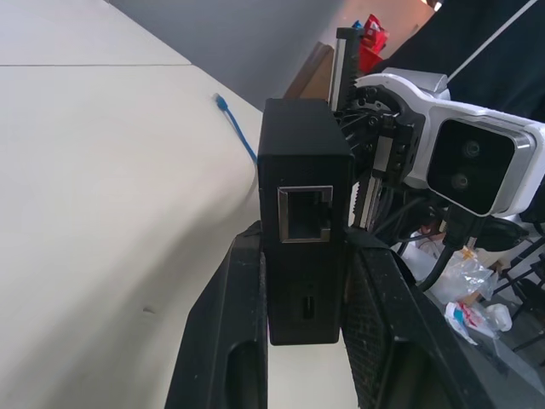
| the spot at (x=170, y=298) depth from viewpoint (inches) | 7.9 |
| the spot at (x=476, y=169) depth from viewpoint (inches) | 5.8 |
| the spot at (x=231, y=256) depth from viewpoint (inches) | 3.0 |
